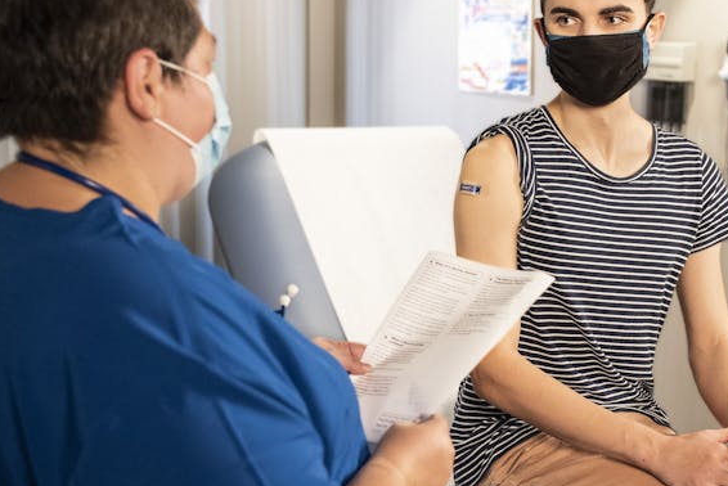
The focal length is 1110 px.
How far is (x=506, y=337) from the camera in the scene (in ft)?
5.09

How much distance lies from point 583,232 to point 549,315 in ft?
0.43

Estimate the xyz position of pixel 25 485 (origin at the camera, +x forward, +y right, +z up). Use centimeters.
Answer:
(85, -25, -18)

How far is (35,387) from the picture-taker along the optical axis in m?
0.83

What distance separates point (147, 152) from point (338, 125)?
9.86ft

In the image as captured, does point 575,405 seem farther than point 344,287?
No

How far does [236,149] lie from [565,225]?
2164 mm

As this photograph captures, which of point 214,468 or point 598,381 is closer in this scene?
point 214,468

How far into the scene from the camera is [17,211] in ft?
2.87

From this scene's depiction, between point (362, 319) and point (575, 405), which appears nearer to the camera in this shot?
point (575, 405)

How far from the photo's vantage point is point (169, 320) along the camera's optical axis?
85cm

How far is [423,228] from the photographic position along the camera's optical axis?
2302 mm

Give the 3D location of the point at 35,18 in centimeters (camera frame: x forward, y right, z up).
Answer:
(86, -25, 17)

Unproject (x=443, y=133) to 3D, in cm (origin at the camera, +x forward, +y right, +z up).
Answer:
(240, 17, 24)

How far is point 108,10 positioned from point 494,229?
82cm

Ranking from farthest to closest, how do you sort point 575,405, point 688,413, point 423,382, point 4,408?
point 688,413 → point 575,405 → point 423,382 → point 4,408

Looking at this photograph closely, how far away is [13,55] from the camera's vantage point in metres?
0.88

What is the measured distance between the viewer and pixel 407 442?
3.59 ft

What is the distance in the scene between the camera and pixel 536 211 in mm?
1600

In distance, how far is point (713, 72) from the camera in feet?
8.58

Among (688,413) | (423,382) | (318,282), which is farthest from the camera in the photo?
(688,413)

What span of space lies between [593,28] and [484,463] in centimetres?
66

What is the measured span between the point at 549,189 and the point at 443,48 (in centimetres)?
200
